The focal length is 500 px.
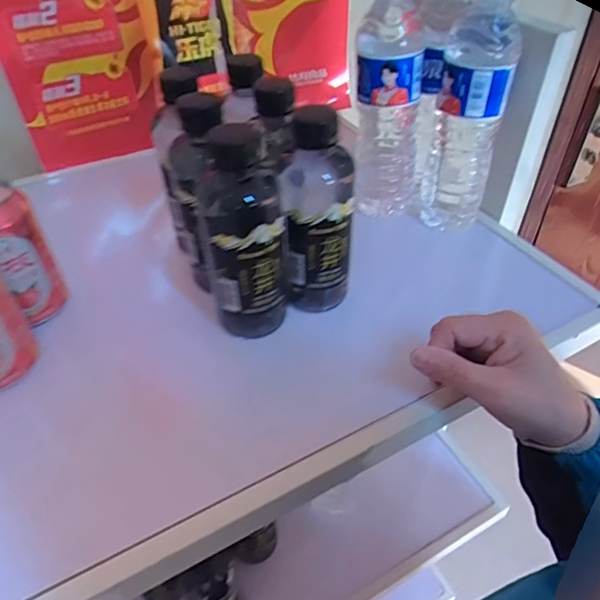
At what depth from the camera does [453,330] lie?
322mm

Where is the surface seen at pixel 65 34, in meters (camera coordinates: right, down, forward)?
(-0.268, -0.304, 0.570)

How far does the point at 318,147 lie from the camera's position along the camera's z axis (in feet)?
1.118

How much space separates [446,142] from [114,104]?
0.424m

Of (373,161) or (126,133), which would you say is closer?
(373,161)

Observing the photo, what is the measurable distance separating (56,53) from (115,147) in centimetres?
12.6

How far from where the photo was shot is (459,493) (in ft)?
2.257

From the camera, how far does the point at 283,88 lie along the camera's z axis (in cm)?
36.8

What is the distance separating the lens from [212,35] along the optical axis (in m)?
0.645

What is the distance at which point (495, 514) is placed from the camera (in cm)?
67.5

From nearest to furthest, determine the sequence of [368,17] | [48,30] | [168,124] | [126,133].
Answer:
1. [168,124]
2. [368,17]
3. [48,30]
4. [126,133]

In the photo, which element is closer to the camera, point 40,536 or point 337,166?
point 337,166

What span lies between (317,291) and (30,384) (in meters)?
0.262

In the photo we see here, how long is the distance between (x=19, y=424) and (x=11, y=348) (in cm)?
10.4

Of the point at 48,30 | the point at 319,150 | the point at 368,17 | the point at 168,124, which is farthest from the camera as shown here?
the point at 48,30

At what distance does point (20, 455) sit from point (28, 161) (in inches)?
14.29

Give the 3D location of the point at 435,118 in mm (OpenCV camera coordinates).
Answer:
(126, -168, 460)

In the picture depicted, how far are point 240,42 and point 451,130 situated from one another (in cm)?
37.8

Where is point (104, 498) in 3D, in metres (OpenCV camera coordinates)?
(-0.173, 0.175, 0.451)

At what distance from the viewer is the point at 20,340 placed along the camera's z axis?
372mm

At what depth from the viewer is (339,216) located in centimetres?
36.4

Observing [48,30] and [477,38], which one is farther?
[48,30]

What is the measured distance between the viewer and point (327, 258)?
15.14 inches
